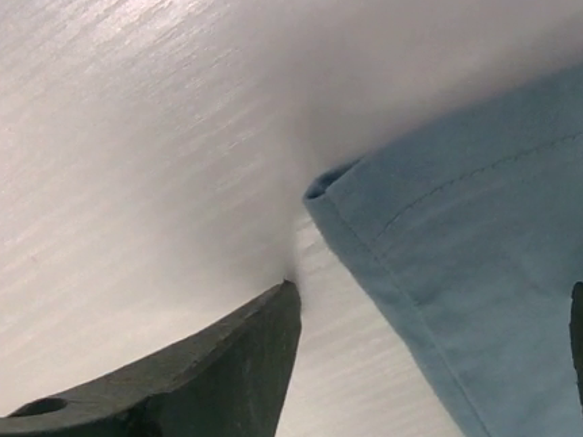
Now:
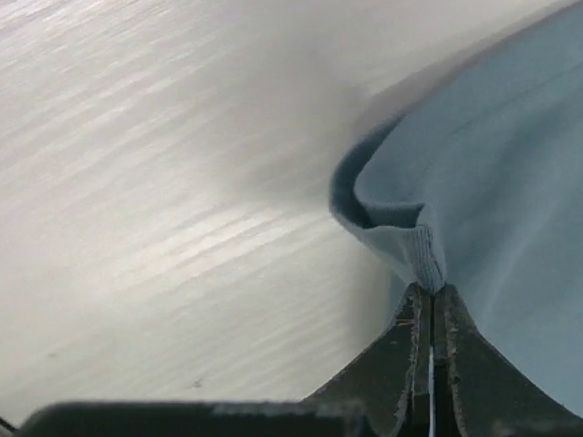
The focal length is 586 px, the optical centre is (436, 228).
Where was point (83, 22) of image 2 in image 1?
out of view
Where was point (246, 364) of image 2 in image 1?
out of view
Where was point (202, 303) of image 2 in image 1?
hidden
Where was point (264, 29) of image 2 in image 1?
[141, 201]
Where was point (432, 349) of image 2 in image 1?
on the gripper
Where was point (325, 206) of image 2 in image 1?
moved
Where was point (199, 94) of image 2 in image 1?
[92, 263]
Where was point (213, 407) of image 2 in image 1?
on the gripper
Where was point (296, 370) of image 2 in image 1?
out of view
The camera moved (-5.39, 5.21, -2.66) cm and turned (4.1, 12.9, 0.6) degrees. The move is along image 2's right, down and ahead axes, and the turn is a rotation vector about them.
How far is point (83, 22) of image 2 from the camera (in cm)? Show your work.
In image 1: out of view, so can't triangulate
Estimated depth ~ 13.0 cm
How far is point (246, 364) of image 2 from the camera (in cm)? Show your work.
In image 1: out of view, so can't triangulate
Estimated depth ~ 18.6 cm
